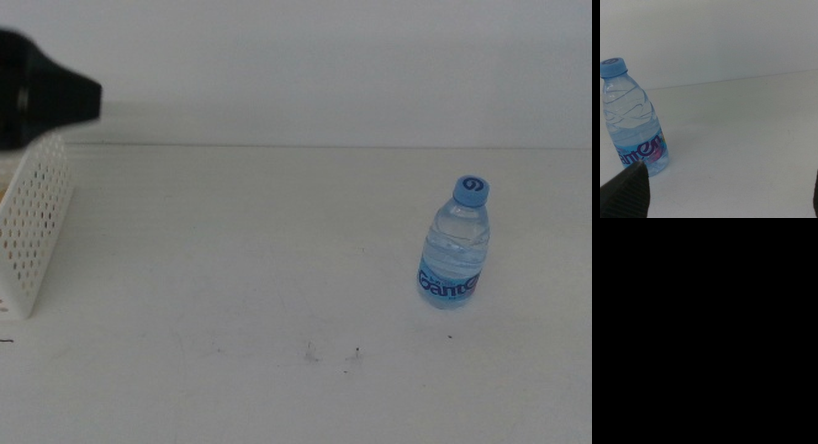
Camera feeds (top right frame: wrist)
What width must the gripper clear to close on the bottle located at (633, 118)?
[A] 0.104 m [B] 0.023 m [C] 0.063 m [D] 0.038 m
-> C
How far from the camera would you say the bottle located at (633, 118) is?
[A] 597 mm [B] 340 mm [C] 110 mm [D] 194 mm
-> B
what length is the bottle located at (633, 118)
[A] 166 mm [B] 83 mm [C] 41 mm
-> A
